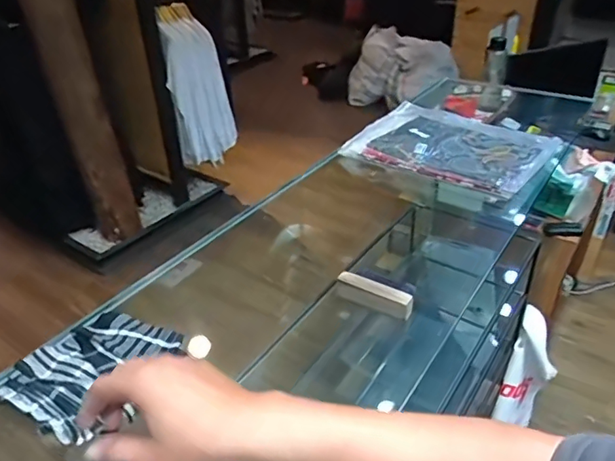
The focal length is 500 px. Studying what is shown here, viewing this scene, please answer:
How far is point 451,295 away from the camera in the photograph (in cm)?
166.2

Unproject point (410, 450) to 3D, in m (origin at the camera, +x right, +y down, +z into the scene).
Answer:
(0.082, 0.175, 0.397)

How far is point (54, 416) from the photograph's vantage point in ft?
1.67

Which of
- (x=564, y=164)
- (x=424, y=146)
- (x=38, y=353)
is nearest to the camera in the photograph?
(x=38, y=353)

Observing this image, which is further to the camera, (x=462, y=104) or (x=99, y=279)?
(x=99, y=279)

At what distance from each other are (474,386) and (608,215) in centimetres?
134.4

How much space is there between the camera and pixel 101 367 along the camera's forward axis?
0.56m

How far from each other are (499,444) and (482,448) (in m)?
0.01

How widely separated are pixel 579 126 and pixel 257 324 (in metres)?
1.76

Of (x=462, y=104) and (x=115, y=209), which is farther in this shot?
(x=115, y=209)

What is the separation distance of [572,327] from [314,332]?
1226 mm

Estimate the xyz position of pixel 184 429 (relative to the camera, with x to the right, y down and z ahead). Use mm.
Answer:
(-94, 153, 385)

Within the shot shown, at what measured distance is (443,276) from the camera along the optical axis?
165.4 cm

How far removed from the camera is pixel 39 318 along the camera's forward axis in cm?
249.7

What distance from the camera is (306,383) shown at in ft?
5.53

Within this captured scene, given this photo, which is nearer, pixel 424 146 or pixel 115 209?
pixel 424 146

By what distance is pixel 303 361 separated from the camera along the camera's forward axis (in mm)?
1950

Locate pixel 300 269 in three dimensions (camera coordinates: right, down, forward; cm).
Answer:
(-3.7, 19.9, 255.8)

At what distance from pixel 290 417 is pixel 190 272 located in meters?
2.26

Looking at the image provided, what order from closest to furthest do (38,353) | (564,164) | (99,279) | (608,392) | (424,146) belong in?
(38,353) → (424,146) → (564,164) → (608,392) → (99,279)

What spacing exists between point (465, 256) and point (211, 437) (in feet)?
4.48

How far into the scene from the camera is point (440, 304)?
170.0 cm

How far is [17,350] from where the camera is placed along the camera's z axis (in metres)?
2.29
